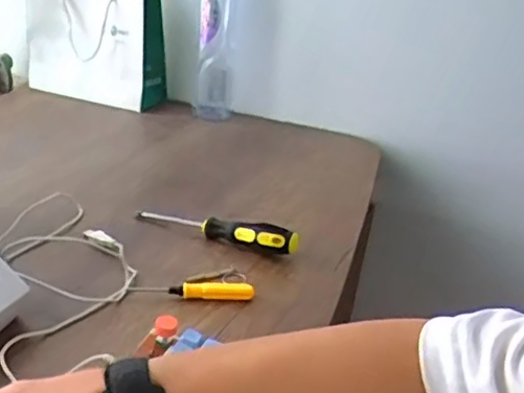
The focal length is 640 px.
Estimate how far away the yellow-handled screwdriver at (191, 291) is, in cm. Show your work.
Edge pixels: (128, 290), (254, 290)
True size across the view ≈ 12.7 cm
Apparent size = 254 - 128 = 126 px
Depth = focal length * true size / apparent size = 640 * 12.7 / 126 = 64.5 cm
